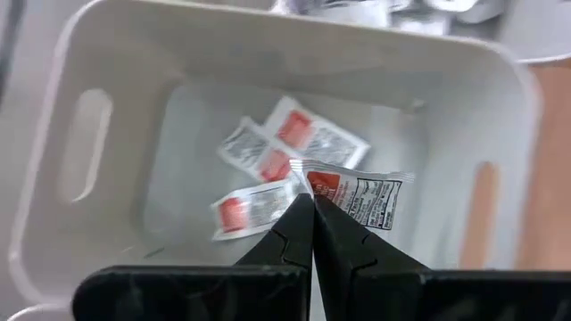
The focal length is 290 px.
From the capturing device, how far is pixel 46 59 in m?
0.22

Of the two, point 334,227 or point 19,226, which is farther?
point 19,226

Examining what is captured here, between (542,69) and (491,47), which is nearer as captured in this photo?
(491,47)

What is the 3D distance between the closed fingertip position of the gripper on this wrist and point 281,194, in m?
0.07

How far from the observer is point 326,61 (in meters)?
0.14

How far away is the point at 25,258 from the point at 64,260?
0.01m

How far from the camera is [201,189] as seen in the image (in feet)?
0.62

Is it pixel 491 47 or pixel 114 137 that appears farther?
pixel 114 137

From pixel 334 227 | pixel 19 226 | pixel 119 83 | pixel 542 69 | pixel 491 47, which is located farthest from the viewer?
pixel 542 69

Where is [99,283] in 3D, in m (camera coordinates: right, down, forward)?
(-0.023, 0.014, 0.034)

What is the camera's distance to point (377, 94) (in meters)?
0.17

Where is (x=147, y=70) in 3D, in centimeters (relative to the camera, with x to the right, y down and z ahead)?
(-8.2, -5.4, 16.9)

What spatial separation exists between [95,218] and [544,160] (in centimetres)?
26.1

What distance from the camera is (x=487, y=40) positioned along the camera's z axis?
0.17 m

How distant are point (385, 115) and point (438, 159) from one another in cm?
4.0

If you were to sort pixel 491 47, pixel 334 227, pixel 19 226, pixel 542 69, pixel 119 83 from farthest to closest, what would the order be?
pixel 542 69 → pixel 119 83 → pixel 19 226 → pixel 491 47 → pixel 334 227

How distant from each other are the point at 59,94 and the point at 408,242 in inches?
7.88

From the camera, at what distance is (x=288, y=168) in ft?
0.60

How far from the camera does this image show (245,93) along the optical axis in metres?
0.19

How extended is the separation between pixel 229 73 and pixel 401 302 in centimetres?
17.2

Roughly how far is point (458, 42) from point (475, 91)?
0.03 metres

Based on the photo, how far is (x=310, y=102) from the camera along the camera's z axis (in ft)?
0.60

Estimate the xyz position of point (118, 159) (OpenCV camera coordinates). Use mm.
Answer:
(-97, -2, 164)

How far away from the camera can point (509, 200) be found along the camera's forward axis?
0.10 meters

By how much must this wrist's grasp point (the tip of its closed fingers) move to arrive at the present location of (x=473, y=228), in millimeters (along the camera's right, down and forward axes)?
(68, 9, 10)

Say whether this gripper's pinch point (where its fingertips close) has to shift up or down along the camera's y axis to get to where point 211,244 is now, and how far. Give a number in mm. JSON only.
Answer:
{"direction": "down", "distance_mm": 34}

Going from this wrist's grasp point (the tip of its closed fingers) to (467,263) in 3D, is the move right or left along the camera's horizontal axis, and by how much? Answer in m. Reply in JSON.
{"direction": "right", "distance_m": 0.065}
